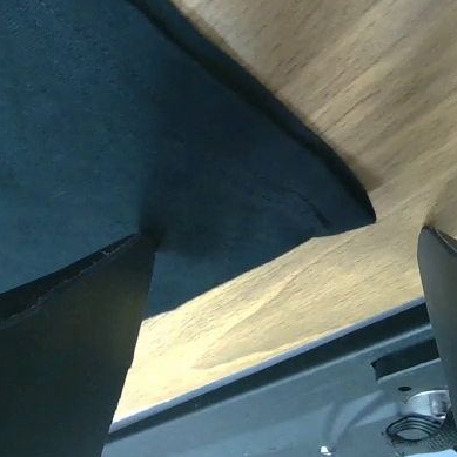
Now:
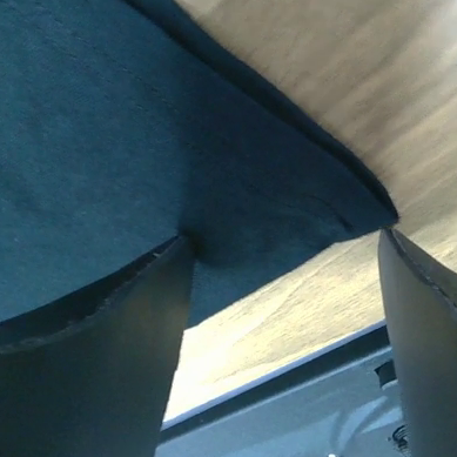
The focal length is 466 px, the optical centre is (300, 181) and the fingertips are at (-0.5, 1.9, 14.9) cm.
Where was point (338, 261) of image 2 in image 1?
[339, 250]
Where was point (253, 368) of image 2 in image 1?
[248, 355]
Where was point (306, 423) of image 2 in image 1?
[299, 414]
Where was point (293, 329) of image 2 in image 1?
[290, 317]
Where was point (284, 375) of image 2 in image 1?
[282, 363]
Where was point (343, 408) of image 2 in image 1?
[337, 400]
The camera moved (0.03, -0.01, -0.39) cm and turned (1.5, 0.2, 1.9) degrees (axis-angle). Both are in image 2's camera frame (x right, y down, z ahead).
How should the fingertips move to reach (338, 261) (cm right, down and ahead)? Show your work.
Match in image 1: (339, 250)
Lens distortion: small
Corrected for the turn = (339, 250) rotated by (-1.5, -0.2, -1.9) degrees = (340, 261)
Shift in x = 340 - 338 = 2 px, too small to triangulate
Estimated depth ~ 15.7 cm
Right of the camera = (x - centre x) * depth / focal length = (338 - 300) * 15.7 / 466 = 1.3 cm
Down from the camera = (y - centre y) * depth / focal length = (261 - 181) * 15.7 / 466 = 2.7 cm
From the fingertips = (right, down, depth) - fingertips = (1.3, 2.7, 15.7) - (-0.5, 1.9, 14.9) = (1.8, 0.8, 0.8) cm
Between the fingers? maybe
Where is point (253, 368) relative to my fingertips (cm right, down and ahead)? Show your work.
Match in image 1: (248, 355)
Lens distortion: small
Corrected for the turn = (248, 355) rotated by (-1.5, -0.2, -1.9) degrees = (252, 371)
Shift in y = 371 - 368 = 3 px, too small to triangulate
Estimated depth ~ 20.7 cm
Right of the camera = (x - centre x) * depth / focal length = (253 - 300) * 20.7 / 466 = -2.1 cm
Down from the camera = (y - centre y) * depth / focal length = (368 - 181) * 20.7 / 466 = 8.3 cm
From the fingertips = (right, down, depth) - fingertips = (-2.1, 8.3, 20.7) - (-0.5, 1.9, 14.9) = (-1.6, 6.4, 5.8) cm
Between the fingers? no
